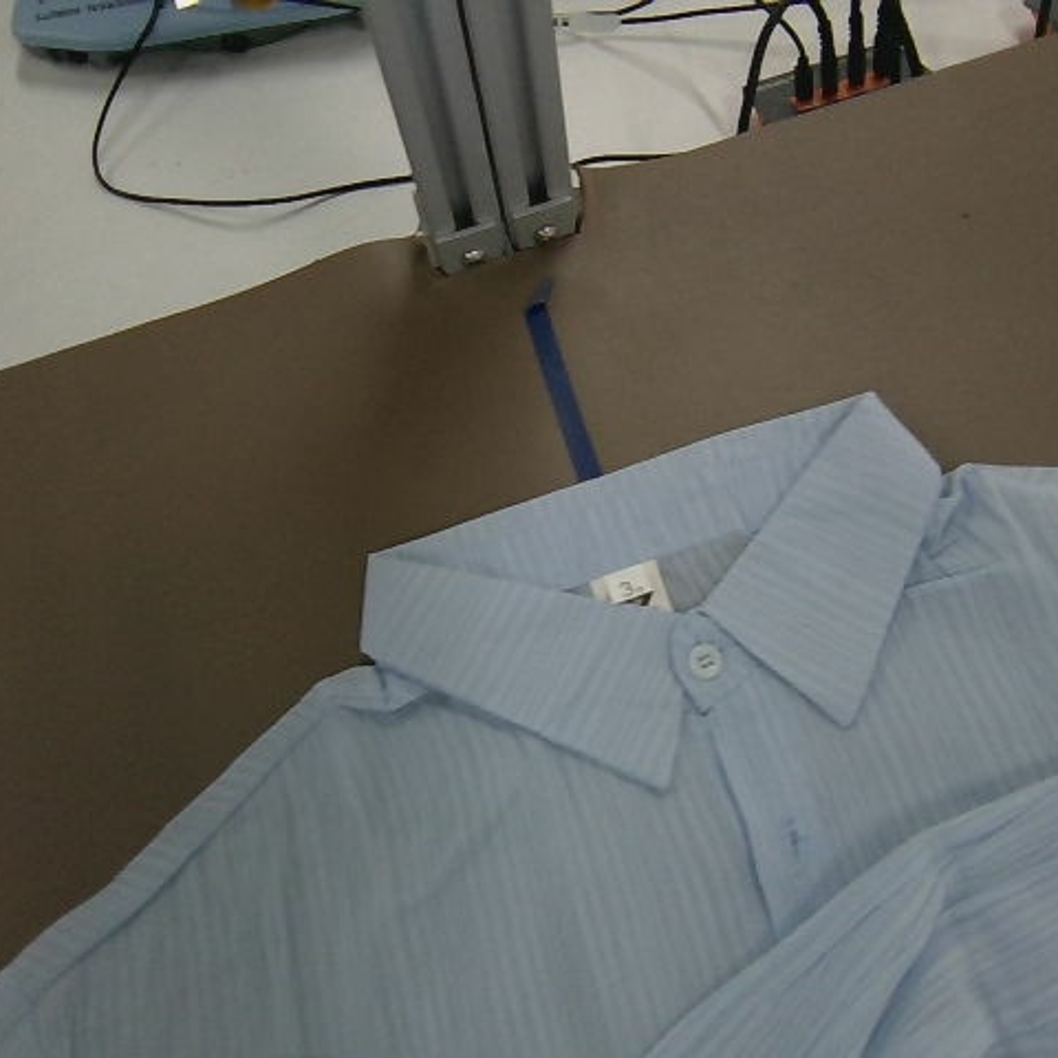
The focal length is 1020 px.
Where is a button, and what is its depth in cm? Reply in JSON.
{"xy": [706, 660], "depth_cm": 36.3}
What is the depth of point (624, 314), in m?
0.428
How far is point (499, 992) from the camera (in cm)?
32.5
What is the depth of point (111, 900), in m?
0.351
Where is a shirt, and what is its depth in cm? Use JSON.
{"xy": [523, 832], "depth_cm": 34.6}
